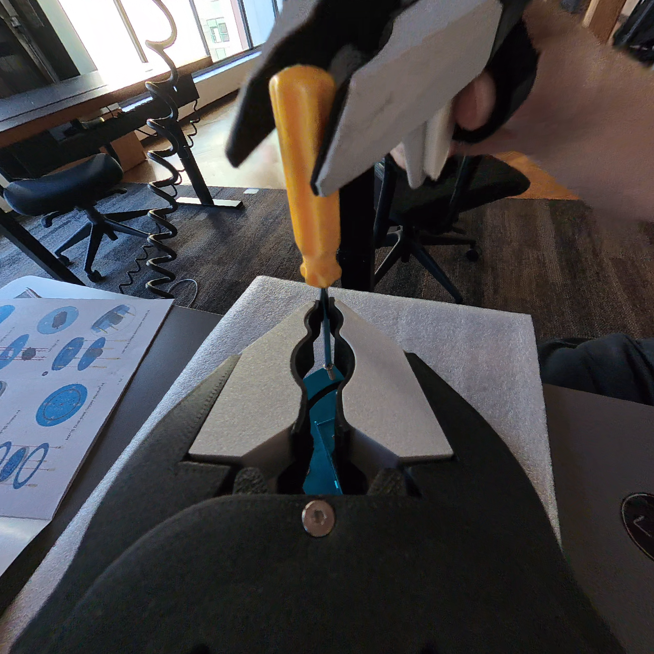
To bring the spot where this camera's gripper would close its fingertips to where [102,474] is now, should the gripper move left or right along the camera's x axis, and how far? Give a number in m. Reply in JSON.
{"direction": "left", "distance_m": 0.164}

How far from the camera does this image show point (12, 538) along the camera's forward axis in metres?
0.177

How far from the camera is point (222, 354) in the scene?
0.250 meters

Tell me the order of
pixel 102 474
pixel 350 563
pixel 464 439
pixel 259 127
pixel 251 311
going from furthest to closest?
pixel 251 311, pixel 102 474, pixel 259 127, pixel 464 439, pixel 350 563

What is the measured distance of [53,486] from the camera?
198 mm

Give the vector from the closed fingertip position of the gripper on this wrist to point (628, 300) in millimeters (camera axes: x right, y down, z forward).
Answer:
(1174, -87, 914)

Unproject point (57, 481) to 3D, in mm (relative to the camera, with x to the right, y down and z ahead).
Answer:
(-196, 112, 200)

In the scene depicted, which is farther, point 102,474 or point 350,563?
point 102,474

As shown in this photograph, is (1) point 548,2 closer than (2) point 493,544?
No

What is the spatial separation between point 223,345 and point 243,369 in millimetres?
181

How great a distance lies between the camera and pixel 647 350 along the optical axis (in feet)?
1.038

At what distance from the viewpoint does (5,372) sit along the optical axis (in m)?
0.267

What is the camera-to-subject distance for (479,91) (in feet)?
0.314

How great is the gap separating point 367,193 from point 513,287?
38.33 inches

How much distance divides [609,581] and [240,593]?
0.198m

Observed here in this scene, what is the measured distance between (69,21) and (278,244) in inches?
100.46

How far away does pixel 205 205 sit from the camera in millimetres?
2001

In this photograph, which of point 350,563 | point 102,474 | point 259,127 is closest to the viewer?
point 350,563

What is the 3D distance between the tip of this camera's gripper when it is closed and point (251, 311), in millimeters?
148

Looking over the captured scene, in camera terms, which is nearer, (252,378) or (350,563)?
(350,563)

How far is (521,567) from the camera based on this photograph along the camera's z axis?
0.045m

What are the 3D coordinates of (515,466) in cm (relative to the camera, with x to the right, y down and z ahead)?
(4.3, 3.2, 6.2)

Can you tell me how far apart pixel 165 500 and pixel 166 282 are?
1675mm

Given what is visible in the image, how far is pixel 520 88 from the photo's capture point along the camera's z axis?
0.093 meters

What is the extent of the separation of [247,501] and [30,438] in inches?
11.33

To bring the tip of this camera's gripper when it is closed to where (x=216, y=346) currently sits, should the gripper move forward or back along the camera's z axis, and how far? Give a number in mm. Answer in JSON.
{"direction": "forward", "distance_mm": 104}

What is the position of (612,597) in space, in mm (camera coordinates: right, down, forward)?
(137, 130, 132)
